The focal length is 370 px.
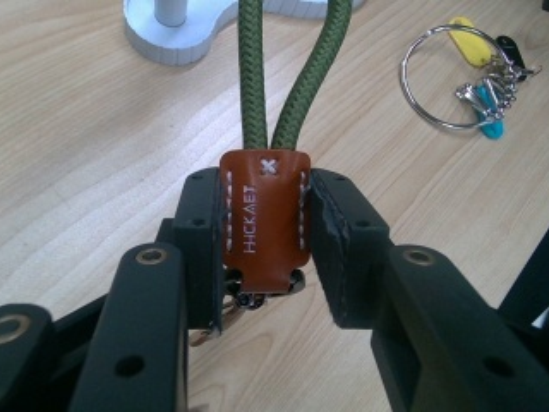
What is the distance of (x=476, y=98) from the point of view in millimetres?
303

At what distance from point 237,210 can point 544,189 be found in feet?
0.98

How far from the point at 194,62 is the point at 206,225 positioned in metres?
0.20

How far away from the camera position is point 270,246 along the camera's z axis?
0.341ft

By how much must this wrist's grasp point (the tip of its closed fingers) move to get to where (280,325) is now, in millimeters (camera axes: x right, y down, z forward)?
(8, 72, 104)

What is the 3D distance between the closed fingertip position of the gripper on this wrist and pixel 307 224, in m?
0.02

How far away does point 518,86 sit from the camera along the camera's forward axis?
337 millimetres

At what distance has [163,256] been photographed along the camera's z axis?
7.5 centimetres

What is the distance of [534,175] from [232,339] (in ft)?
0.88

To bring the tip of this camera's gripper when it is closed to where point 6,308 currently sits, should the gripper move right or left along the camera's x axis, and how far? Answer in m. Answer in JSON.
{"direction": "left", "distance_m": 0.041}

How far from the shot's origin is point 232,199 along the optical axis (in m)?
0.10

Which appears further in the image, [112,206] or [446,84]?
[446,84]

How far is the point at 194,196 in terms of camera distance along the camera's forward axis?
0.302ft

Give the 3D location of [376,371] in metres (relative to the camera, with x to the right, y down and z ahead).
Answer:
(0.059, 0.096, 0.221)

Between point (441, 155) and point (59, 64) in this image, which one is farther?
point (441, 155)

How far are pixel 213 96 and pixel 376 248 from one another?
0.19 meters

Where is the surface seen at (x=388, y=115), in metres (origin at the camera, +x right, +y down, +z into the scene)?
(0.083, -0.066, 0.282)

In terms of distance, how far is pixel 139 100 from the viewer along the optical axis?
0.22m

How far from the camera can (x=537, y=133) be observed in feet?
1.07

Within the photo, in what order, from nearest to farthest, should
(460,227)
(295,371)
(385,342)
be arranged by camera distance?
(385,342), (295,371), (460,227)

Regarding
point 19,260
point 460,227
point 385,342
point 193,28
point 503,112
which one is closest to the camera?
point 385,342

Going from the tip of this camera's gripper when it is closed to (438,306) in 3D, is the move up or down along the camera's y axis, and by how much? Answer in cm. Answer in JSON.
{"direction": "down", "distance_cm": 2.2}

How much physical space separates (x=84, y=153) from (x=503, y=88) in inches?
12.20

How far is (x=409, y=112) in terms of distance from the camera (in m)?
0.29

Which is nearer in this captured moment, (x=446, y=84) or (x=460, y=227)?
(x=460, y=227)

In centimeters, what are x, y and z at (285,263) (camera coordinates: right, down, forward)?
(0.3, 1.6, 10.5)

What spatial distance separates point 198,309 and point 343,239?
0.04 m
